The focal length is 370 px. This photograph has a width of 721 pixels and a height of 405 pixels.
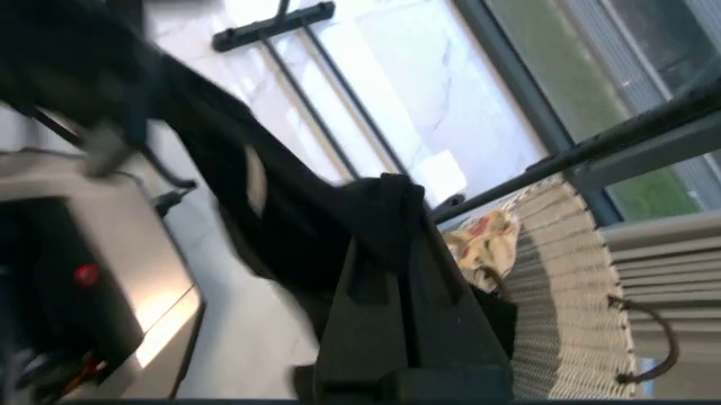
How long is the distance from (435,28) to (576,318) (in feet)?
3.827

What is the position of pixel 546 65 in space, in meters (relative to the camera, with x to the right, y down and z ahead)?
(0.702, -0.520, 1.355)

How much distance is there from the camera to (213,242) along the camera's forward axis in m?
0.906

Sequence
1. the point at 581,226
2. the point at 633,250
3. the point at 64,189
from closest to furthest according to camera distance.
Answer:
the point at 64,189
the point at 581,226
the point at 633,250

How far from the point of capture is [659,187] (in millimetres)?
1236

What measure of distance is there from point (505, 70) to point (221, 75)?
1.083m

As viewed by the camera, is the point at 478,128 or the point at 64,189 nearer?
the point at 64,189

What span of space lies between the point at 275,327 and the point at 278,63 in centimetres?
76.4

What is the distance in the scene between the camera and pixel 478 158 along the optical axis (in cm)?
134.7

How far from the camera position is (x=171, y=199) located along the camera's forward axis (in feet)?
2.309

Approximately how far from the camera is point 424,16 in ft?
4.699

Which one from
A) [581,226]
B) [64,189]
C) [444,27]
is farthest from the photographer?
[444,27]

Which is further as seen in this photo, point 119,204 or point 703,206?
point 703,206

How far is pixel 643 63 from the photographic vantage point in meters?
1.143

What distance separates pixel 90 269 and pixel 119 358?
0.146 meters

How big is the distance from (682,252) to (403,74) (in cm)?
101.7

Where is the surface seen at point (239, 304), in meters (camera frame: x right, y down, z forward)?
(-0.299, 0.250, 0.897)

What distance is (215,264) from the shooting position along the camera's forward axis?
0.896 metres

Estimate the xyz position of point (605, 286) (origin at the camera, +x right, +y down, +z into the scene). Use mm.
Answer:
(501, 169, 734)

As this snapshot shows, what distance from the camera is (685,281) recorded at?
1.054 metres

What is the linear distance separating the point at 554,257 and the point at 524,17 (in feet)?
3.195

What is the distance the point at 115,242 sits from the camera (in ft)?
1.913

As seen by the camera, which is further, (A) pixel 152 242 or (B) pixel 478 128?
(B) pixel 478 128
